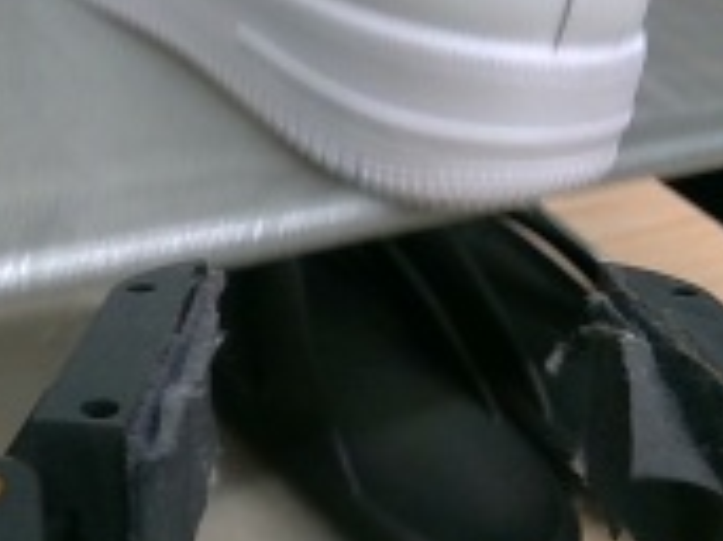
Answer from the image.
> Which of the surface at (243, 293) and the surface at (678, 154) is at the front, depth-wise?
the surface at (678, 154)
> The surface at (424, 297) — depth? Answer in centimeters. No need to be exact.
41 cm
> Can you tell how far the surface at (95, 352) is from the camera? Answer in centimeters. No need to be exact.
8 cm
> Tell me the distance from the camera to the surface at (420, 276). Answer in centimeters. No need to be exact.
42 cm
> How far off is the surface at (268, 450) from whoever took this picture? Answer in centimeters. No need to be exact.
37 cm
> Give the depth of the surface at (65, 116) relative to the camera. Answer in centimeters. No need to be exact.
22 cm
